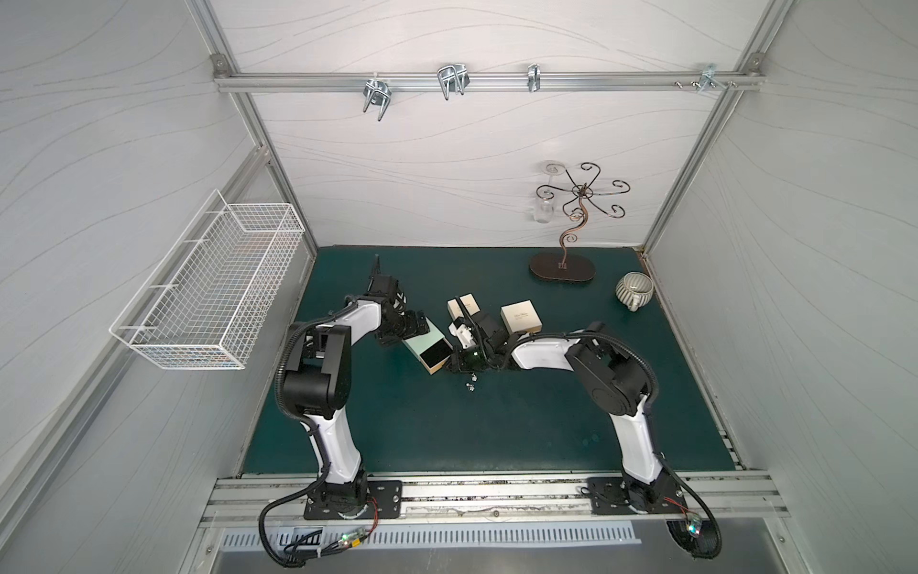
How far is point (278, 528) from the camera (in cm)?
71.4
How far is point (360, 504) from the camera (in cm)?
67.6
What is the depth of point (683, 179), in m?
1.04
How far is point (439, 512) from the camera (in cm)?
73.3
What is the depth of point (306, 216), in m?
1.16
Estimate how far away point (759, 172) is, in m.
0.81
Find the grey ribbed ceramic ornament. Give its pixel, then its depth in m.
(636, 288), 1.109 m
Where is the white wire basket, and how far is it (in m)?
(245, 256), 0.772 m
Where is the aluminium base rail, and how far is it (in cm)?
(544, 496), 76.8 cm
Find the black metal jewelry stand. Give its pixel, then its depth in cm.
(578, 268), 117.3 cm
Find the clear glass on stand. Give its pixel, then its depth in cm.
(544, 202), 105.4 cm
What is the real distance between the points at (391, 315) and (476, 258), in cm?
47.4
